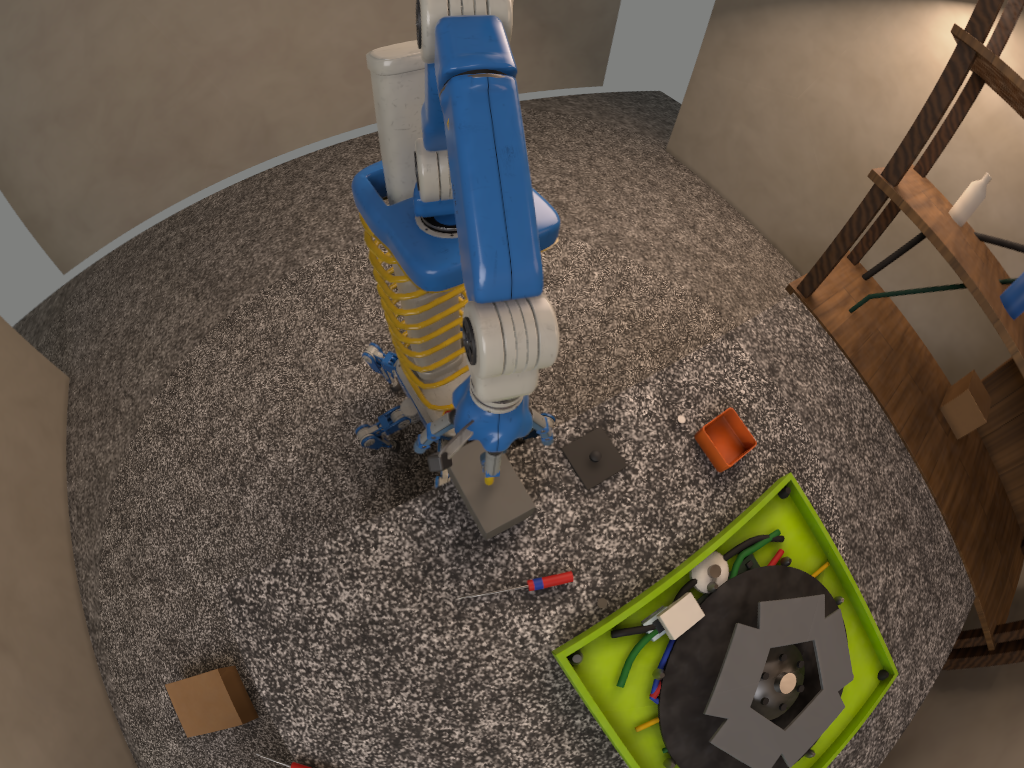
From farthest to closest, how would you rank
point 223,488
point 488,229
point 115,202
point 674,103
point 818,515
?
point 674,103 → point 115,202 → point 223,488 → point 818,515 → point 488,229

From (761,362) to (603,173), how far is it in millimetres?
2069

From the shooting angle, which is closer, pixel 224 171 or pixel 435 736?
pixel 435 736

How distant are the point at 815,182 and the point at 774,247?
0.590 meters

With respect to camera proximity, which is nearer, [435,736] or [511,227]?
[511,227]

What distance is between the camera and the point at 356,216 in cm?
220.7

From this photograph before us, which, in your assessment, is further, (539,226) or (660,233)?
(660,233)

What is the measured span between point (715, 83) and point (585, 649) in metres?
3.173

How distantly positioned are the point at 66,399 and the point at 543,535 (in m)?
2.756

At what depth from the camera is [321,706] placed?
0.579m

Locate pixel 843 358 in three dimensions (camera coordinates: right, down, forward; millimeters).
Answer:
(1067, -82, 1069)

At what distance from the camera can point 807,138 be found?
1787 millimetres

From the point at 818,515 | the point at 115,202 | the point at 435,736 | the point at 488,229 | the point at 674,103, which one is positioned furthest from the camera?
the point at 674,103

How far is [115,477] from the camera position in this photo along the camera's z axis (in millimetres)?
1359

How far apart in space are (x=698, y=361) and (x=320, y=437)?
4.589ft

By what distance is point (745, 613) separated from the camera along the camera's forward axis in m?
0.679

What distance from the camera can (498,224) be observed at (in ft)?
1.064

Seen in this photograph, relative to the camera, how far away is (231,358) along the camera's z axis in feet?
5.621

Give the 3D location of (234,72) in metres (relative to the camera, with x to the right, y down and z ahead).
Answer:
(-1.825, -2.049, 1.816)

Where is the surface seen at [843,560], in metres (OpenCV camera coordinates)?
(0.778, 0.414, 0.717)

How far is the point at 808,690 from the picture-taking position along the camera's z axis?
1.919 feet

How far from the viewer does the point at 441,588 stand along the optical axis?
72.0 cm

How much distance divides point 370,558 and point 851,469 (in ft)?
4.006
